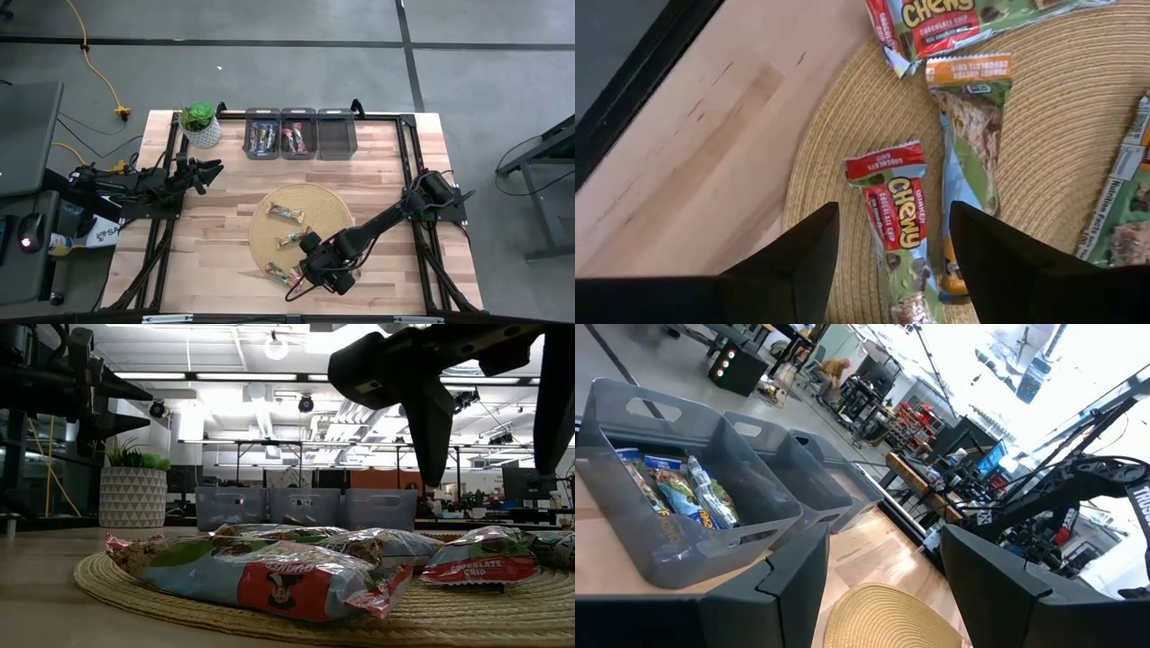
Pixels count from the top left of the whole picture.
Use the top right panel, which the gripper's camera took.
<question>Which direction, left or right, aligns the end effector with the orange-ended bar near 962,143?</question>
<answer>right</answer>
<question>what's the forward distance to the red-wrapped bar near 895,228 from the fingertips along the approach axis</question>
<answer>3.1 centimetres</answer>
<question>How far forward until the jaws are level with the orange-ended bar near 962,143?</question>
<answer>4.3 centimetres</answer>
